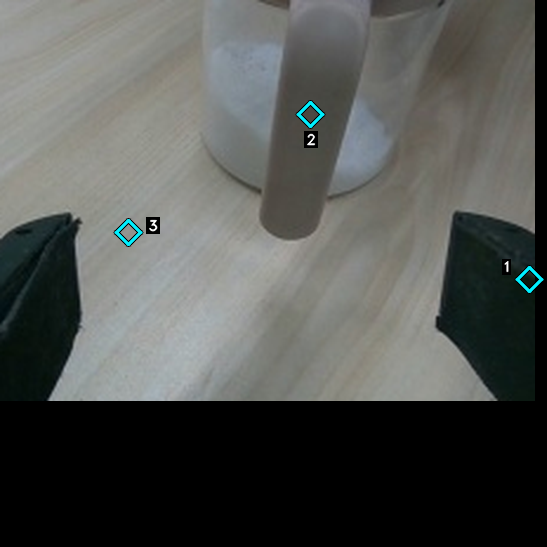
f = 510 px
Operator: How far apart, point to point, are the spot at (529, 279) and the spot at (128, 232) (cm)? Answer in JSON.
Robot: {"estimate_cm": 13.3}
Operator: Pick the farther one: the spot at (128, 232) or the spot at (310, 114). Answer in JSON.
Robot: {"estimate": "spot at (128, 232)"}
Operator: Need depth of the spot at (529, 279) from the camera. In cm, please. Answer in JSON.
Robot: {"estimate_cm": 7.6}
